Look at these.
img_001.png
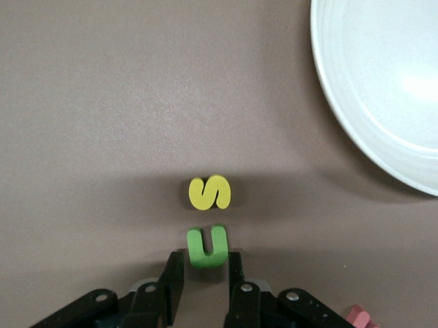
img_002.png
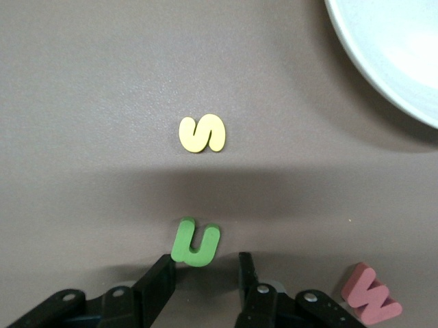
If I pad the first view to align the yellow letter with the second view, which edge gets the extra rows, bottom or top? bottom
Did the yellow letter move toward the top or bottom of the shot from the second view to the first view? bottom
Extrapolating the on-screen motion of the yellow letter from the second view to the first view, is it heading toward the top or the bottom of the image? the bottom
